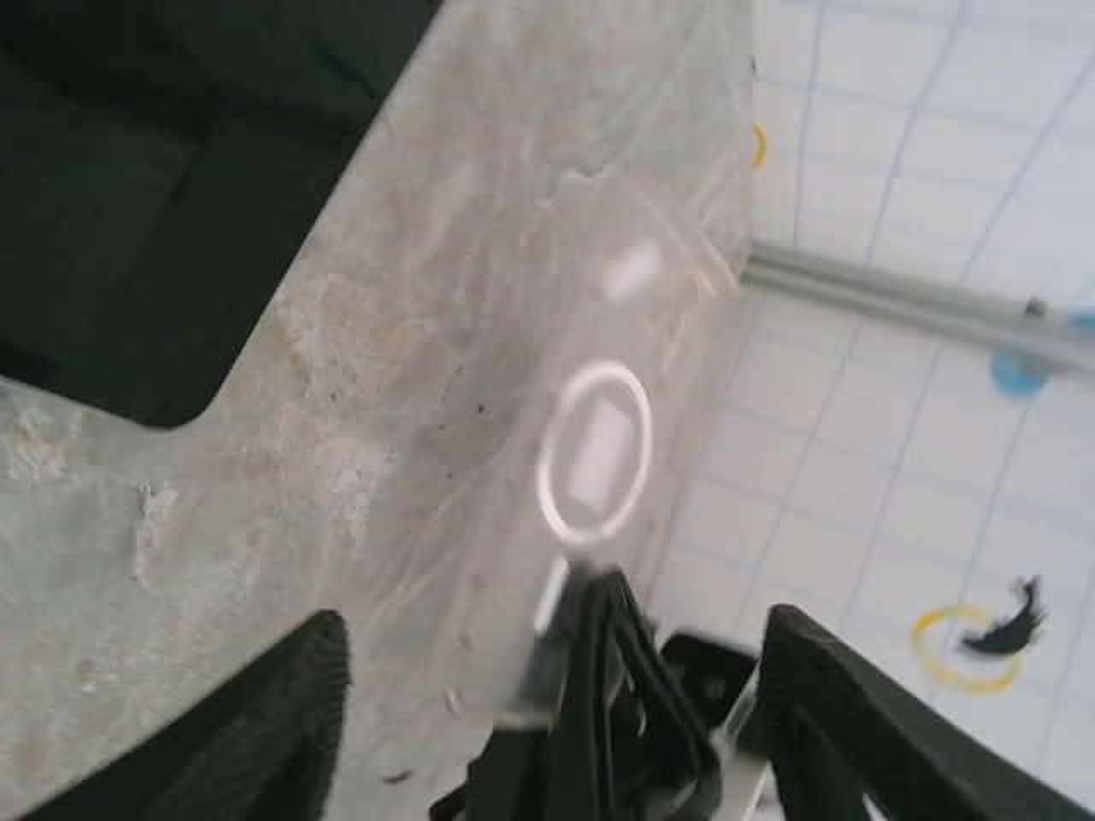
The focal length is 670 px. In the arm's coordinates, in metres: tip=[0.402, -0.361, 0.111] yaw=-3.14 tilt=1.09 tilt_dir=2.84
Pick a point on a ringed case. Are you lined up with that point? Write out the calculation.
Ringed case: at (597, 448)
Where the gripper would land if it went straight down: (125, 429)
Error right in the picture ~ 0.084 m
Error up in the picture ~ -0.050 m
Picture right, in the arm's axes = (cos(yaw), sin(yaw)) = (cos(-3.14), sin(-3.14)) = (-1.000, -0.002)
Picture up, in the arm's axes = (-sin(yaw), cos(yaw)) = (0.002, -1.000)
Move = error right * picture right + error up * picture up = 0.084 * (-1.000, -0.002) + (-0.050) * (0.002, -1.000) = (-0.084, 0.050) m
New position = tip + move = (0.402, -0.361) + (-0.084, 0.050) = (0.318, -0.311) m
Distance to move = sqrt((-0.084)**2 + 0.050**2) = 0.098 m
Lined up (within 0.02 m)? 0.098 >= 0.02, so no
